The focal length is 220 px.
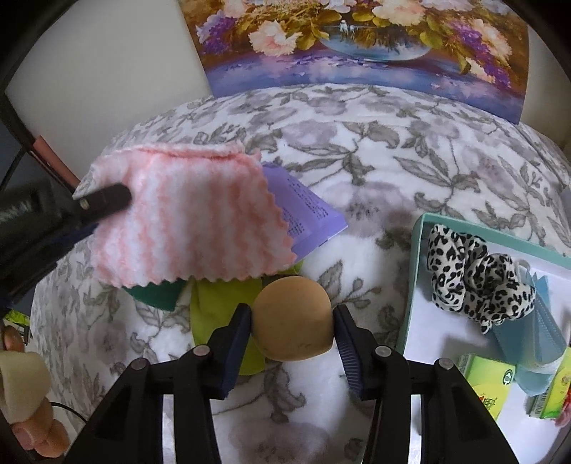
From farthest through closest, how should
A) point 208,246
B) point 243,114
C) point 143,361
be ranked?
point 243,114
point 208,246
point 143,361

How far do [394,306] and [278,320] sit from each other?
81mm

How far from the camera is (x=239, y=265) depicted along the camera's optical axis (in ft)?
0.477

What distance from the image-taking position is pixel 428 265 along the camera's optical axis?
11.1cm

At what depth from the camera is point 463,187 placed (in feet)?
0.509

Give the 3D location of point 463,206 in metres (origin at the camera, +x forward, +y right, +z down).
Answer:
(0.148, 0.156, -0.041)

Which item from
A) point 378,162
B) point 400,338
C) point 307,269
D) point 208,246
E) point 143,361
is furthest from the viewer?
point 378,162

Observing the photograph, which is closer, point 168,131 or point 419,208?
point 419,208

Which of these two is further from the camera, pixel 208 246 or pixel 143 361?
pixel 208 246

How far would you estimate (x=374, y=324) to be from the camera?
0.434ft

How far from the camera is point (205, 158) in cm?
13.0

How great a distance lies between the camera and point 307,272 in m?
0.158

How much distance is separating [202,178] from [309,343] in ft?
0.387

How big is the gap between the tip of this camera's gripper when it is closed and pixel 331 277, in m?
0.041

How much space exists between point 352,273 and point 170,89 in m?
0.582

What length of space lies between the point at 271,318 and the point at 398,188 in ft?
0.497

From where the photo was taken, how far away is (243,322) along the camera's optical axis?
0.101m

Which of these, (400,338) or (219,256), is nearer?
(400,338)

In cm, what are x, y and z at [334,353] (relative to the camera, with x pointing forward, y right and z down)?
(13.1, 3.0, 6.7)

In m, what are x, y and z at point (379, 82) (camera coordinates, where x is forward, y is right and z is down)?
(0.251, 0.144, -0.270)

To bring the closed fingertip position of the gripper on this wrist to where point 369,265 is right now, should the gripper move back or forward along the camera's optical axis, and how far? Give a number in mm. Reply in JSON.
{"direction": "forward", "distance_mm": 21}

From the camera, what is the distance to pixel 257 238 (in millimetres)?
142

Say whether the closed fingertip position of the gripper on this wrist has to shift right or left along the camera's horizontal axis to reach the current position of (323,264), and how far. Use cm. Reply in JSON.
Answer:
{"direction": "right", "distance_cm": 2.4}

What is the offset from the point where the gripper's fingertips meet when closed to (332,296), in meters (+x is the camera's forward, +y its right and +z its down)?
(0.018, 0.029, -0.006)

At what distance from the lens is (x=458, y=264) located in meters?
0.098

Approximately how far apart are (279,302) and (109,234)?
0.383ft

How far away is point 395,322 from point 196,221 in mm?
147
